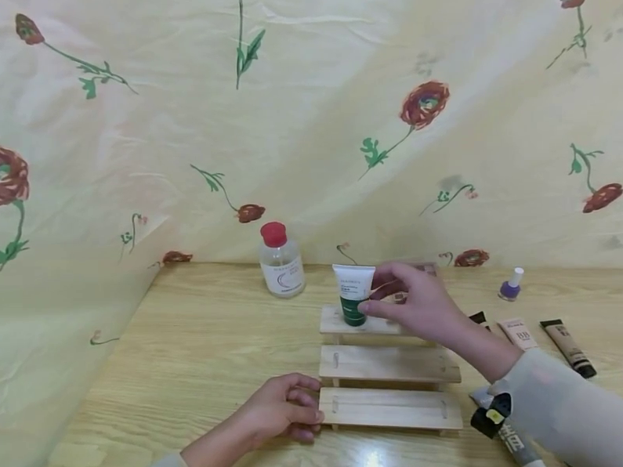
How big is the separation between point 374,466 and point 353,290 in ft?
0.865

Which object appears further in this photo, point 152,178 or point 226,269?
point 226,269

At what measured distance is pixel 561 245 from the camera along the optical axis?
684 mm

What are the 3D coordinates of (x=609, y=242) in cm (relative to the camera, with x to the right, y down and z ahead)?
(55.8, 1.9, 65.9)

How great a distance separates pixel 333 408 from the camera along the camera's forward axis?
52.4 centimetres

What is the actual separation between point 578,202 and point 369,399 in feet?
1.618

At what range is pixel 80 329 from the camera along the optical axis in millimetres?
603

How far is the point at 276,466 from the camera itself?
0.513 m

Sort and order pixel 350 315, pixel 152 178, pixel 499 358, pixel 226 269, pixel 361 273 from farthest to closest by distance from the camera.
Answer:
1. pixel 226 269
2. pixel 152 178
3. pixel 350 315
4. pixel 361 273
5. pixel 499 358

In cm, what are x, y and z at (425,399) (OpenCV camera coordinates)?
(16.3, 26.4, 51.5)

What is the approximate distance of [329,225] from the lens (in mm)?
709

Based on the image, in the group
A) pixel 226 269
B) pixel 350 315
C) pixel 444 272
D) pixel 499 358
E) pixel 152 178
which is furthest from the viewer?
pixel 226 269

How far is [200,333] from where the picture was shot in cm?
69.7

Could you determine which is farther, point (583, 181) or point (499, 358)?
point (583, 181)

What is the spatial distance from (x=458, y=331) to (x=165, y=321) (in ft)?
1.820

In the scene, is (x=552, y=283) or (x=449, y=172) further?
(x=552, y=283)

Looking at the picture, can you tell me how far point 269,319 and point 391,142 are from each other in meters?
0.417

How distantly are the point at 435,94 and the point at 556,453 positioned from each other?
0.474 meters

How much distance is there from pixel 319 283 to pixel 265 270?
132 millimetres

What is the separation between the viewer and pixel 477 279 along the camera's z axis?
0.723 m

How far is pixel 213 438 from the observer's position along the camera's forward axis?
441 millimetres

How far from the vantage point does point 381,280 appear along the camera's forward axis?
19.59 inches

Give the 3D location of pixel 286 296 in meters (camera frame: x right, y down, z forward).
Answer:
(-0.048, 0.138, 0.735)
